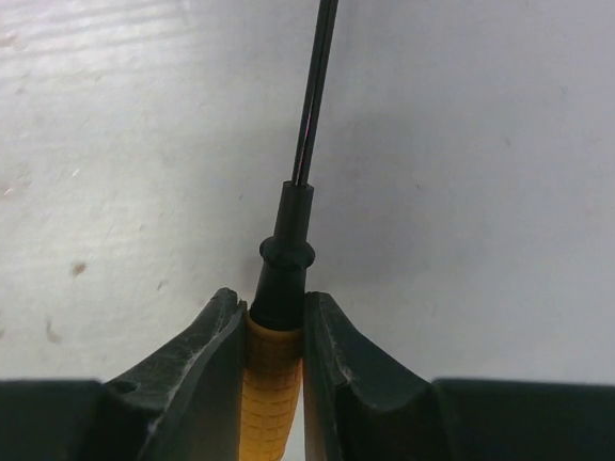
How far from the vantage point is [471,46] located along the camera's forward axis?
0.141 m

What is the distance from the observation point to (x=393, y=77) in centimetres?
14.1

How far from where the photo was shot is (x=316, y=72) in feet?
0.400

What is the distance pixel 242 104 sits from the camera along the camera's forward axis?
0.137 meters

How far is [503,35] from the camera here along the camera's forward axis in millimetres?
141

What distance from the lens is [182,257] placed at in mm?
154

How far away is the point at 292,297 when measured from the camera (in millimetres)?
129

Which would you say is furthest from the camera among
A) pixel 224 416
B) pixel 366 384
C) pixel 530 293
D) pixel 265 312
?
pixel 530 293

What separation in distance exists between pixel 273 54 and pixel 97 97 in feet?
0.171

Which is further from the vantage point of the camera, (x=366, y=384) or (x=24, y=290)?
(x=24, y=290)

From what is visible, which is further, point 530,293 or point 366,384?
point 530,293

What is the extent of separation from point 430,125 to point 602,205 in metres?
0.074

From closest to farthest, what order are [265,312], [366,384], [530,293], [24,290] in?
[366,384], [265,312], [24,290], [530,293]

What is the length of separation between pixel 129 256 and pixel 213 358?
79 millimetres

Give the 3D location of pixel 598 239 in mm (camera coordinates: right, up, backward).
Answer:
(107, -3, -176)

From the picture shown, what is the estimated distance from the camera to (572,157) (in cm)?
16.1

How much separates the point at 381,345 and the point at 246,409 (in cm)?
6.5

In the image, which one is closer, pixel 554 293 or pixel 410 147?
pixel 410 147

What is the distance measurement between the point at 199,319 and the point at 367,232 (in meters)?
0.074

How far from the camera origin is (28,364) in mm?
161

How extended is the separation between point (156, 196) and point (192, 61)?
4.3cm

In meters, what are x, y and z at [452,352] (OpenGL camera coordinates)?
(0.058, -0.049, -0.187)

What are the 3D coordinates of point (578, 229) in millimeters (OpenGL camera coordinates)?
(98, 0, -173)
